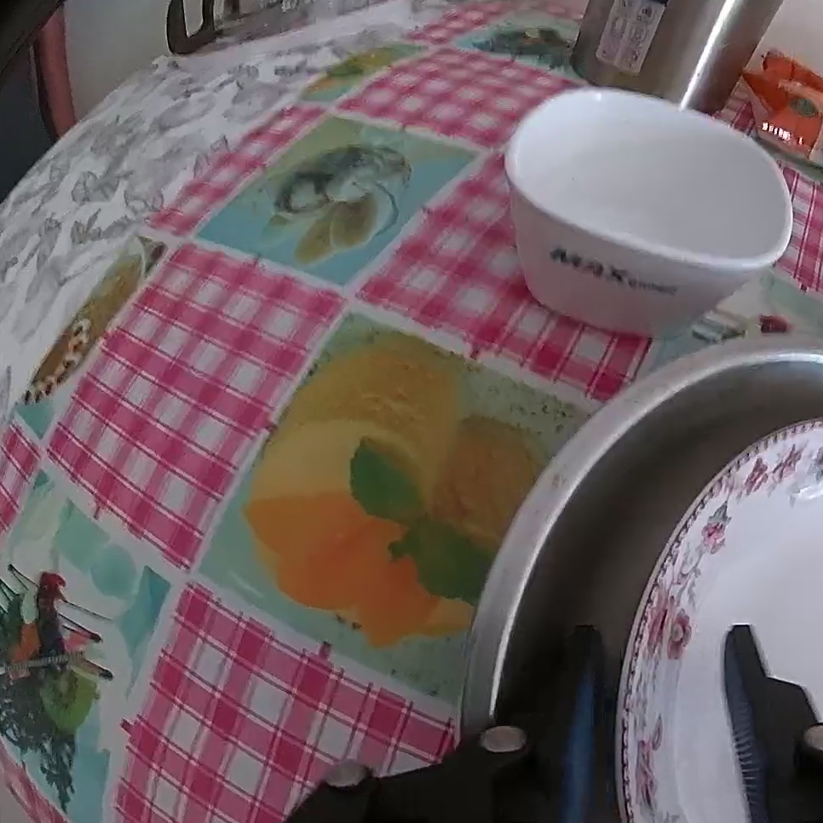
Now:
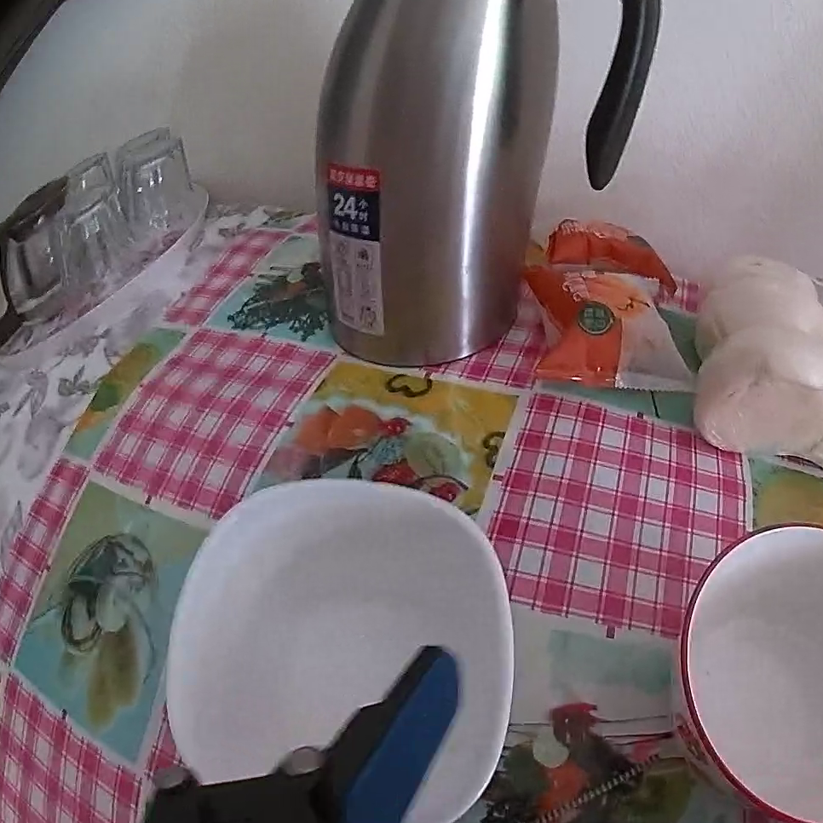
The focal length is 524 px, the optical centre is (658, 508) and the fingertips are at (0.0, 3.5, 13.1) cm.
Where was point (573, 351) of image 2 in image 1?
[786, 123]
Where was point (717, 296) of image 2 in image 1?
out of view
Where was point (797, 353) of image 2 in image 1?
out of view
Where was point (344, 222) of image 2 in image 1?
out of view
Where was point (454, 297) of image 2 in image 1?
[699, 65]
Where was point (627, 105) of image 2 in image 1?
out of view
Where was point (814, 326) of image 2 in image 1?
out of view
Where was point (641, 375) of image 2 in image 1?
out of view
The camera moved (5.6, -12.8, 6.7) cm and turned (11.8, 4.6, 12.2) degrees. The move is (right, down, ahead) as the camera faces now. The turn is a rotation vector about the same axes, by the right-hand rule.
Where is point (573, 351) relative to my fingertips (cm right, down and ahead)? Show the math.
In image 1: (786, 123)
Lens distortion: too large to triangulate
Depth ≈ 26.2 cm
Right of the camera ≈ -4.4 cm
Down from the camera ≈ -8.2 cm
From the fingertips = (right, down, depth) - fingertips = (-4.4, -8.2, 26.2) - (0.0, 3.5, 13.1) = (-4.4, -11.7, 13.1) cm
Between the fingers? no
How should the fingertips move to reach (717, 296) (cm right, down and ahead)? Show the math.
In image 1: out of view, so can't triangulate
Depth ≈ 29.2 cm
Right of the camera ≈ 3.5 cm
Down from the camera ≈ -12.6 cm
From the fingertips = (right, down, depth) - fingertips = (3.5, -12.6, 29.2) - (0.0, 3.5, 13.1) = (3.5, -16.1, 16.1) cm
Between the fingers? no
